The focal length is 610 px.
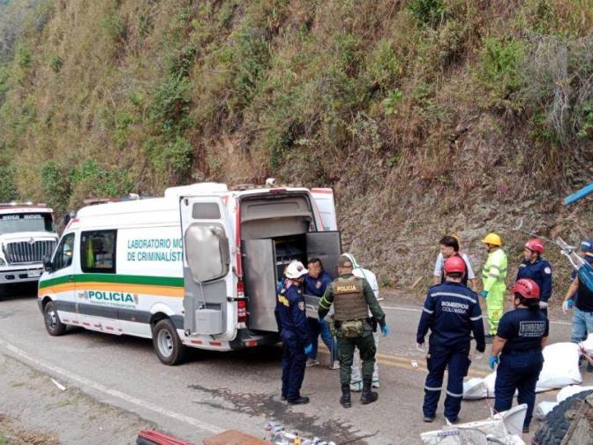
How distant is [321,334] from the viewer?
764cm

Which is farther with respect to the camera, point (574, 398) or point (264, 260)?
point (264, 260)

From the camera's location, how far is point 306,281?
737 cm

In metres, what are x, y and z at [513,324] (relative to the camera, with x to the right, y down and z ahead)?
(1.79, 0.84, 5.20)

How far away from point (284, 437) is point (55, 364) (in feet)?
16.2

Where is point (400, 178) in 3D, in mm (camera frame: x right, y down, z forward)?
(2412, -1020, 14512)

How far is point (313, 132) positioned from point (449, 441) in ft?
40.9

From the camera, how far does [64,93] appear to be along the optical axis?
33332 mm

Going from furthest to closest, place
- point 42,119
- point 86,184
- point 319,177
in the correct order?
point 42,119, point 86,184, point 319,177

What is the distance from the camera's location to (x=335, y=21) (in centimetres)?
1716

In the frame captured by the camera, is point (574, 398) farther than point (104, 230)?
No

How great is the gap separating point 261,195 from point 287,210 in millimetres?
565

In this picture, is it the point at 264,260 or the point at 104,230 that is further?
the point at 104,230

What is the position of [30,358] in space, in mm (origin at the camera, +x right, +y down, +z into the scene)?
(-4229, 2155, 9540)

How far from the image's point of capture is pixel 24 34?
143 feet

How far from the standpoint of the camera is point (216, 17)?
22568mm

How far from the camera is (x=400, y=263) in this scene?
13.7m

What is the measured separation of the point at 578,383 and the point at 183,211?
192 inches

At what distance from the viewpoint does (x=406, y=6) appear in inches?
612

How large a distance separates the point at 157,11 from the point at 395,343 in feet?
72.3

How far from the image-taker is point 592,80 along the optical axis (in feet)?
37.3

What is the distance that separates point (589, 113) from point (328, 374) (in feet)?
23.6

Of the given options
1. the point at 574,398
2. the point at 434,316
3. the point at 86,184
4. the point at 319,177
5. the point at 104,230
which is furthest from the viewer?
the point at 86,184
